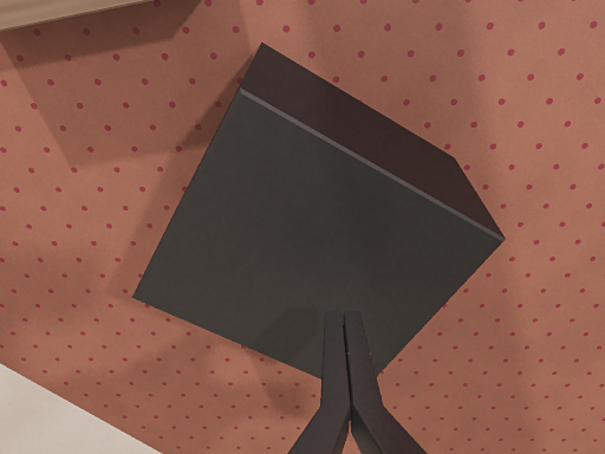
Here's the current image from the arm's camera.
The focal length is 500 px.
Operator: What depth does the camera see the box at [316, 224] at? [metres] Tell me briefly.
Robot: The camera is 0.132 m from the box at [316, 224].
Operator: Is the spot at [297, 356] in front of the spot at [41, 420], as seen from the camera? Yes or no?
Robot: Yes.
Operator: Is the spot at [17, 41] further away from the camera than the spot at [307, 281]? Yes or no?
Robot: Yes.
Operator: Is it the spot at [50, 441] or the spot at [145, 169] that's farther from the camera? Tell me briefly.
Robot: The spot at [50, 441], by depth.
